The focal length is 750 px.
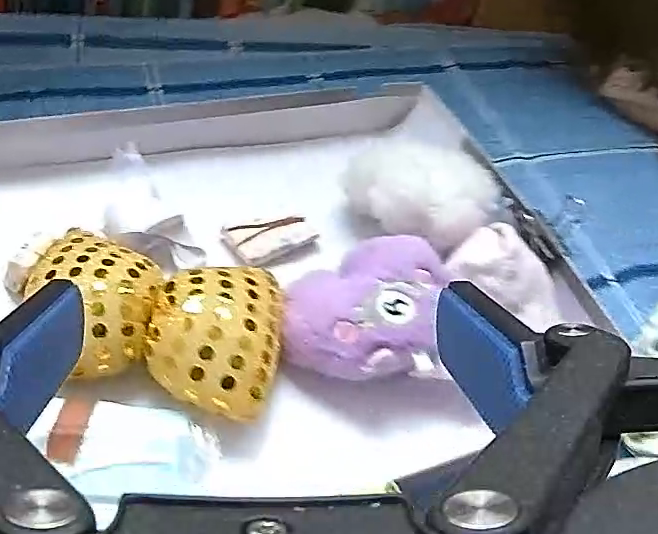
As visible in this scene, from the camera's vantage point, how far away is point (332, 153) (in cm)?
43.6

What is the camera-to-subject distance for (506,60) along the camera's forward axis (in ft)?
1.837

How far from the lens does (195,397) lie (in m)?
0.290

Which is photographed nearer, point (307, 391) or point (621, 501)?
point (621, 501)

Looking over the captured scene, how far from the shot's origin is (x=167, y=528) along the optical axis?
0.210ft

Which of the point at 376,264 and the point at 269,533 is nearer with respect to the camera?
the point at 269,533

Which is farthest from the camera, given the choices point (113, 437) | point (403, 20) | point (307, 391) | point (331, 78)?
point (403, 20)

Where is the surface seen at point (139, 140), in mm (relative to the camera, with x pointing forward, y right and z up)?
(392, -103, 67)

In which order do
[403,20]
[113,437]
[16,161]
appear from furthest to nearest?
[403,20]
[16,161]
[113,437]

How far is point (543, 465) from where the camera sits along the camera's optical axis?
7.4 centimetres

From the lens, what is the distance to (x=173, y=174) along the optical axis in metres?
0.397

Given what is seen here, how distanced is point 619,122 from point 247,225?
0.322 m

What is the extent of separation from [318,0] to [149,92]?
0.188 metres

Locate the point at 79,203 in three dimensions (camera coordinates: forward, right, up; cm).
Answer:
(36.8, -12.8, 3.0)

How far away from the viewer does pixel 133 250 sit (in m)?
0.340

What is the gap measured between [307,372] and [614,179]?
273 millimetres

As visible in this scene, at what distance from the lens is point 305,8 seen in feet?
1.868

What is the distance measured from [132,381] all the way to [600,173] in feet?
1.105

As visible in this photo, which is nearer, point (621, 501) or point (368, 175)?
point (621, 501)

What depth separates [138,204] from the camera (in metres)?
0.343

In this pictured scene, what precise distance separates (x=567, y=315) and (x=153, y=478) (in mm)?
206

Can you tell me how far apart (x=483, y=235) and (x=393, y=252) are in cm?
4.5

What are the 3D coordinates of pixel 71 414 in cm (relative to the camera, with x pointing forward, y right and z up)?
(28.1, -10.0, -6.2)
